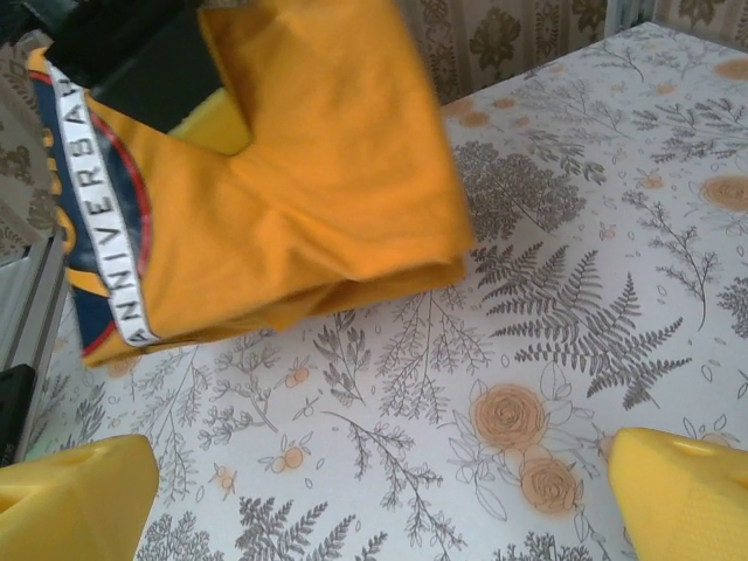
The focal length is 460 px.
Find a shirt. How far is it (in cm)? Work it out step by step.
Pixel: (305, 199)
Endpoints: (58, 205), (442, 132)
Span in pixels = sqrt((442 - 58)^2 + (205 - 132)^2) = 391 px
Actual span ≈ 19.8 cm
Distance = focal length * actual span / span in pixels = 460 * 19.8 / 391 = 23.3 cm
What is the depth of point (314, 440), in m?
0.28
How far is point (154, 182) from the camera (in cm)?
22.6
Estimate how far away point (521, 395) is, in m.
0.26
